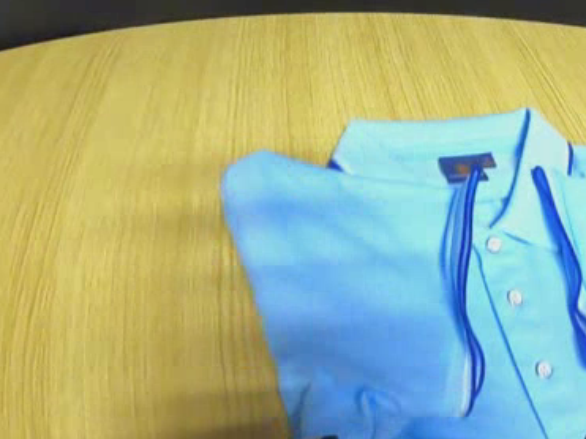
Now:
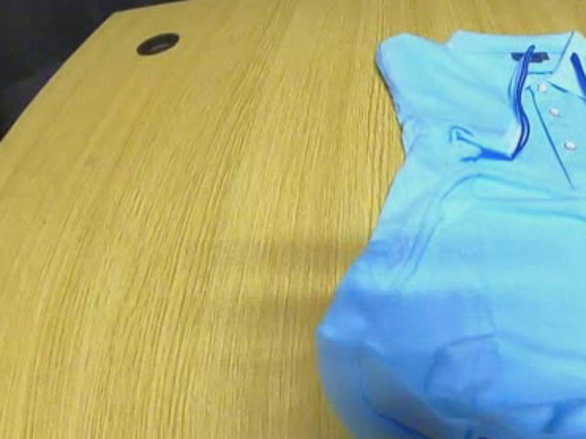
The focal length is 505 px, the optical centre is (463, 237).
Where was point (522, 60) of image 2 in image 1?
[458, 180]
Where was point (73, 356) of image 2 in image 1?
out of view
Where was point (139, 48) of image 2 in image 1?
out of view
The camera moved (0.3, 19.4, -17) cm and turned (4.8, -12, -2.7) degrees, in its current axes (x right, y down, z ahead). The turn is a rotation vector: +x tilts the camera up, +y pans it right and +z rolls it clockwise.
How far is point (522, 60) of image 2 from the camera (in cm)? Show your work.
Same point in image 1: (458, 180)
Lens distortion: too large to triangulate
Depth by eye ≈ 48.8 cm
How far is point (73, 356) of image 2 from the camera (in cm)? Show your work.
Same point in image 1: out of view, so can't triangulate
Depth by eye ≈ 25.0 cm
